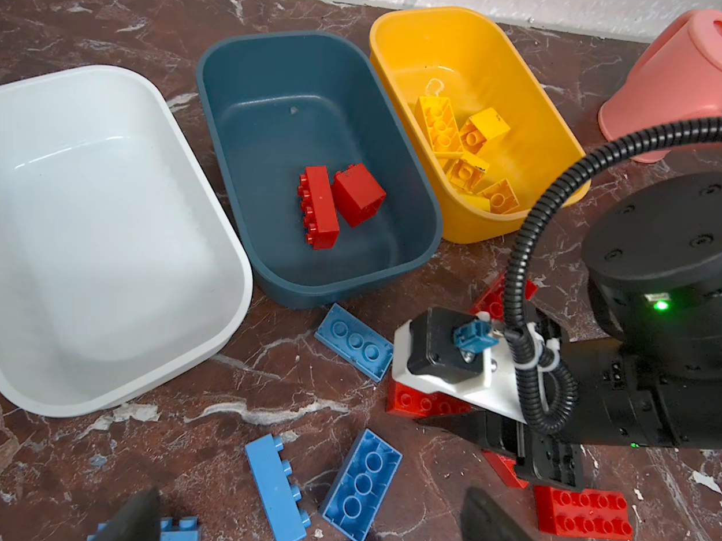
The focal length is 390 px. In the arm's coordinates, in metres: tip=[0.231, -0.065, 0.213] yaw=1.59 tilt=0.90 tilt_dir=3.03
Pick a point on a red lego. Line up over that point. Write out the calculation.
Red lego: pixel (591, 512)
Spot straight below the gripper: (262, 494)
Gap right in the image ~ 0.252 m
Gap up in the image ~ -0.017 m
Image right, in the arm's axes = (cos(yaw), sin(yaw)) = (cos(1.59), sin(1.59)) = (-0.019, 1.000)
Image up, in the arm's axes = (-sin(yaw), cos(yaw)) = (-1.000, -0.019)
Move = gap right * image right + gap up * image up = 0.252 * (-0.019, 1.000) + (-0.017) * (-1.000, -0.019) = (0.012, 0.252) m
Target = tip + move = (0.231, -0.065) + (0.012, 0.252) = (0.243, 0.187) m
Distance to move = sqrt(0.012**2 + 0.252**2) = 0.252 m
Lined up already (within 0.02 m)? 0.252 >= 0.02, so no
